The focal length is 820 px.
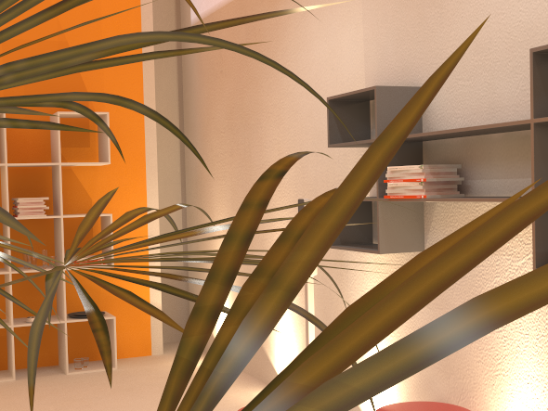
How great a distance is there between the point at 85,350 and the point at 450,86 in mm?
4069

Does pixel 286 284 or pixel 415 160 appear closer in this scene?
pixel 286 284

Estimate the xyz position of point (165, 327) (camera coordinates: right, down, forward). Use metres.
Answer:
(-0.98, 1.11, 7.43)

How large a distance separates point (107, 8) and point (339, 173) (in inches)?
117

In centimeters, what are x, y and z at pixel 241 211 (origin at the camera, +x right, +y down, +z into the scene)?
(-3, 1, 86)

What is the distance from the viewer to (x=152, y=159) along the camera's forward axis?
22.5 feet

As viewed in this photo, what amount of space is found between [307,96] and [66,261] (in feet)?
12.3

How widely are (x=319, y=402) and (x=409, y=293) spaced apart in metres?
0.13

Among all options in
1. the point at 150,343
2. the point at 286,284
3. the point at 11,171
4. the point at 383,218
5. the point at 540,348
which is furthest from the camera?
the point at 150,343

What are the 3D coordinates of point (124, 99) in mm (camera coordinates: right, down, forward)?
(-219, -155, 1202)

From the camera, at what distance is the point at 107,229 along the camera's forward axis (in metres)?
1.57

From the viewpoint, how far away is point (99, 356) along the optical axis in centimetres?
669

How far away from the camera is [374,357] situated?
0.64 m

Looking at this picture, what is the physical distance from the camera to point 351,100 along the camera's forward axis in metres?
4.36

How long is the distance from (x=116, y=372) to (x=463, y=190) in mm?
3522

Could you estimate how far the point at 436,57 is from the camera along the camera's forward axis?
12.7 feet

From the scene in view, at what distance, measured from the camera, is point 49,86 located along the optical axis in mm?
6502

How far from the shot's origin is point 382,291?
79 cm

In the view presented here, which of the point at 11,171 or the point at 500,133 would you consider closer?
the point at 500,133

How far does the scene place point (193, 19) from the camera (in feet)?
22.8

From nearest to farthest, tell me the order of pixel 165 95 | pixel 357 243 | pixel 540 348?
1. pixel 540 348
2. pixel 357 243
3. pixel 165 95

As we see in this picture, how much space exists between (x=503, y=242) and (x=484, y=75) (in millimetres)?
2981

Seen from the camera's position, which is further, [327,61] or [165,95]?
[165,95]
